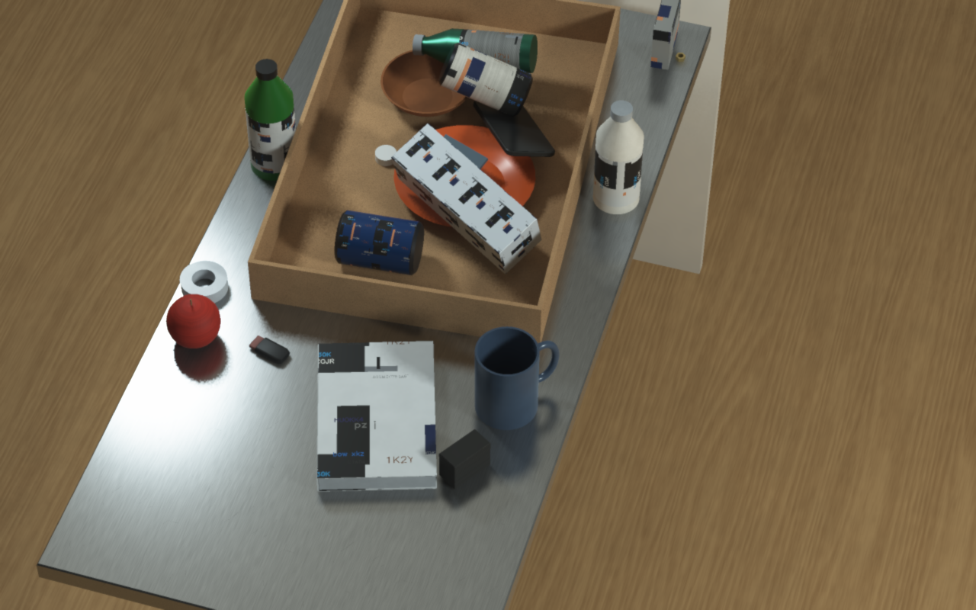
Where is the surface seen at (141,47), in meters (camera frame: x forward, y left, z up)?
(4.680, 0.638, 0.474)

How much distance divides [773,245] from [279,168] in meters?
1.113

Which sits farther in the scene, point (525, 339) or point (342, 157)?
point (342, 157)

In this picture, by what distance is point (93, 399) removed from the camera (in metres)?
4.139

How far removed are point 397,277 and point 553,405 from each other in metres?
0.303

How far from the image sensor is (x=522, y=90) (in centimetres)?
360.1

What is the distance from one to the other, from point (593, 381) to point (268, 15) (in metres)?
1.051

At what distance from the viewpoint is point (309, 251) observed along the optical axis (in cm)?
350.8

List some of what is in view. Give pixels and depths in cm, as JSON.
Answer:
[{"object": "box", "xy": [665, 33], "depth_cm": 369.7}, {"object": "bottle", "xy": [269, 120], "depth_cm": 350.9}]

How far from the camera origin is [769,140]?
178.42 inches

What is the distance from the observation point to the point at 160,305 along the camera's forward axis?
14.014ft

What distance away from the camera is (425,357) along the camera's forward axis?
3.353m

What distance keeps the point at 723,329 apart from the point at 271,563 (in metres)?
1.292

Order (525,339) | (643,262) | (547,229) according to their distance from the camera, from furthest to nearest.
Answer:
(643,262) → (547,229) → (525,339)

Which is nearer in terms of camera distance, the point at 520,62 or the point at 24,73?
the point at 520,62

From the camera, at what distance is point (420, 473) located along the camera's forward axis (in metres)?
3.228

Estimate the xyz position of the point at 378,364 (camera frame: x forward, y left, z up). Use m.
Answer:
(3.345, 0.144, -0.078)

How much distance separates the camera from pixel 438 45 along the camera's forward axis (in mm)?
3667
